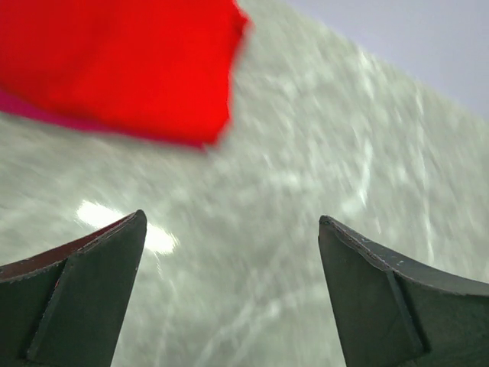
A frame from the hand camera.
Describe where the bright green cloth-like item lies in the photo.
The cloth-like item at the upper left is bright red, not green.
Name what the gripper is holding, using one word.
Nothing
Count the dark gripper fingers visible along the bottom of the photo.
Two fingers
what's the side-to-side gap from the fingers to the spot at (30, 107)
left by 20.5 cm
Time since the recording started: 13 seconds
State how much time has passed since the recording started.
13 seconds
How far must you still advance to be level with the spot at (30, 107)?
about 15.9 cm
